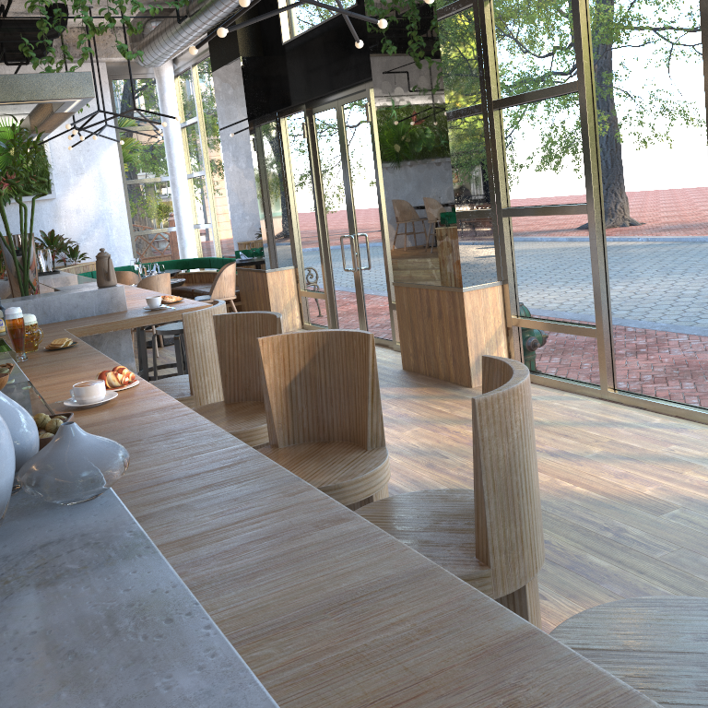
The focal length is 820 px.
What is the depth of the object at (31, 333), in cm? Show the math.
Opposite edges: (32, 314), (33, 351)
Physical span ≈ 17.0 cm
Apparent span = √((33 - 32)² + (351 - 314)²) = 37 px
Distance from the camera = focal length · physical span / apparent span = 820 · 17.0 / 37 = 376.8 cm
